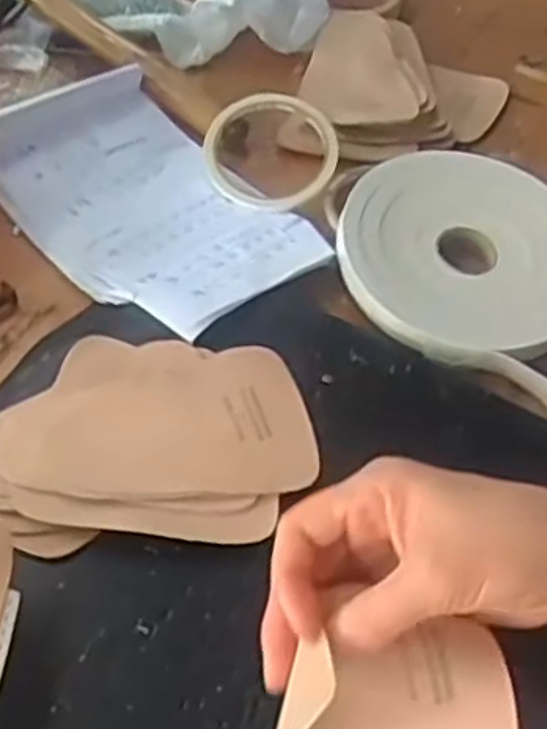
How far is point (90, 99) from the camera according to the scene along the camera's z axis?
615 mm

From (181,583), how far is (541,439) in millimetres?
205

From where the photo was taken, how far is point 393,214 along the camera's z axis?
0.565m

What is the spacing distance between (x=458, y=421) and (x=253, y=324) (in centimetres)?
12.4

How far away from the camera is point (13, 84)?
2.188 ft

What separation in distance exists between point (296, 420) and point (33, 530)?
0.138m

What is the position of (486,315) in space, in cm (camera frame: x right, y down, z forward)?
(12.7, -3.0, 52.8)

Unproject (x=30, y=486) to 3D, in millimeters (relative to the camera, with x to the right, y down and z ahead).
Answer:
(-114, 58, 427)

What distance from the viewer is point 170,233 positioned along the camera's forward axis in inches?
22.58

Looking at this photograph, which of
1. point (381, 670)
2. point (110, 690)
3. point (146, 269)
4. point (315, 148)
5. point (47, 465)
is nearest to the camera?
point (381, 670)

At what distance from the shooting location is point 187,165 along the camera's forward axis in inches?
24.28

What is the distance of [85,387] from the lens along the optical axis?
46.2 cm

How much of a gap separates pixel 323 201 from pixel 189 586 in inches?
11.44

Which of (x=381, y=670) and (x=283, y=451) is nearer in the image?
(x=381, y=670)

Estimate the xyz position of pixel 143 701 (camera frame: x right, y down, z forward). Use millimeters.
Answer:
(-55, 145, 385)

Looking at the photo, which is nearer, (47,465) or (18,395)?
(47,465)

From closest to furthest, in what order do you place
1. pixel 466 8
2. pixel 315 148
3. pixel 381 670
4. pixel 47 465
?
pixel 381 670, pixel 47 465, pixel 315 148, pixel 466 8

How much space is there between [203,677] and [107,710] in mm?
42

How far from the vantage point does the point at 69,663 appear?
0.392 meters

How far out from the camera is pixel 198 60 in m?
0.688

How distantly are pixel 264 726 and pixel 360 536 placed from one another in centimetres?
9.5

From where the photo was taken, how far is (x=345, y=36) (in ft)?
2.208

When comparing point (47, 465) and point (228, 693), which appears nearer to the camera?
point (228, 693)
